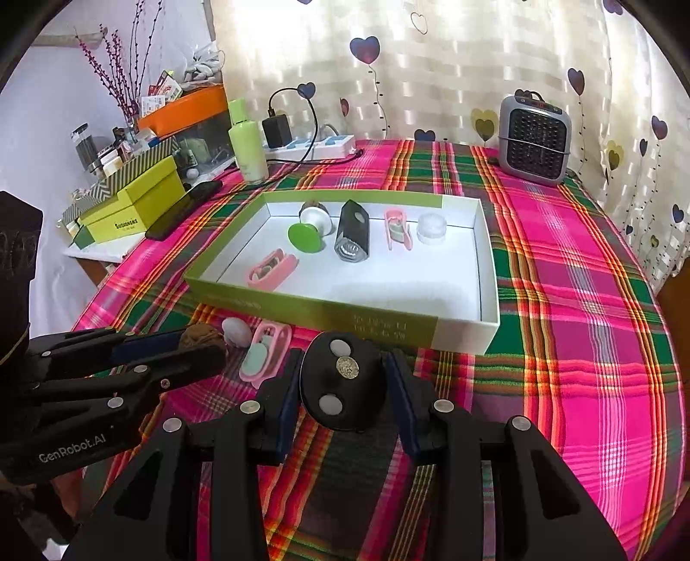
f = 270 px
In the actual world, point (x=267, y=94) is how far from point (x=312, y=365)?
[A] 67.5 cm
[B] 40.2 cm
A
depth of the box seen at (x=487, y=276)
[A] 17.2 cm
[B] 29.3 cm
A
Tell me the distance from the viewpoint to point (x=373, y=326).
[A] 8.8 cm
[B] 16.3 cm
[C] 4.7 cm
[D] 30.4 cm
B
